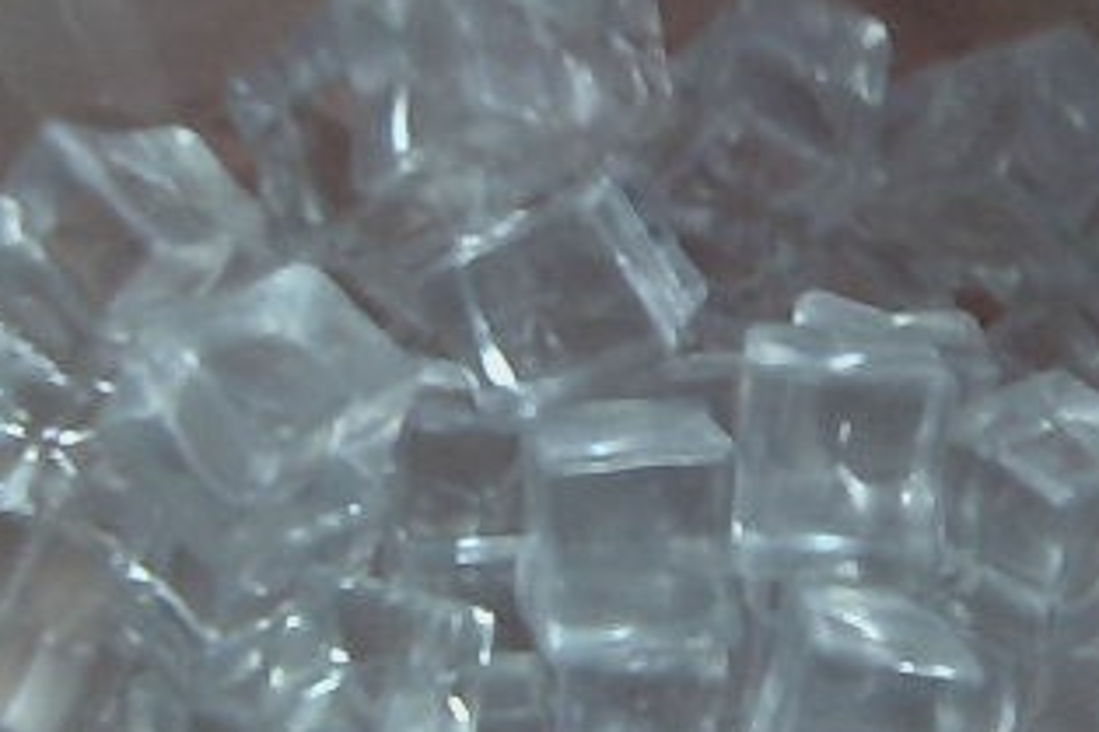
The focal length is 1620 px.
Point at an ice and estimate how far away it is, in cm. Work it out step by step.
Location: (628, 478)
Edges: (626, 401), (626, 663)
Apparent size = 663 − 401 = 262 px
Real size ≈ 2.9 cm
Depth = focal length × real size / apparent size = 1620 × 2.9 / 262 = 17.9 cm
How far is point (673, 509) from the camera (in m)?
0.174
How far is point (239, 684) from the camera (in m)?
0.182
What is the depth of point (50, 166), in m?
0.169
